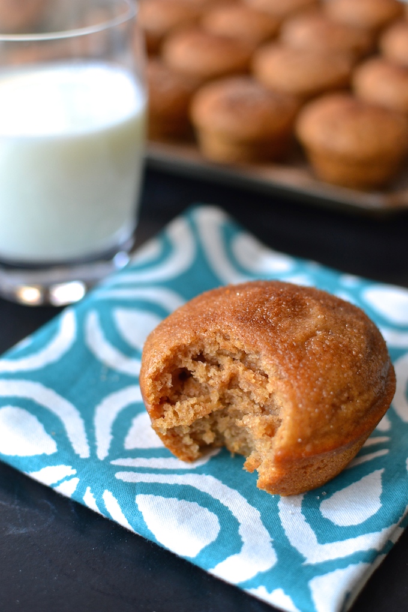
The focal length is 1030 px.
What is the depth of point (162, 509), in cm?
43.1
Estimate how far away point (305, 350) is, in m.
0.433
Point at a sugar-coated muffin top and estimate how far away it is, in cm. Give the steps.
Pixel: (243, 108)
Edge pixels: (191, 103), (295, 114)
Apparent size = √((295 - 191)² + (114 - 103)²) = 105 px
Physical size ≈ 6.9 cm
Depth = focal length · physical size / apparent size = 1030 · 6.9 / 105 = 67.7 cm
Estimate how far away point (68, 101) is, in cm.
55.3
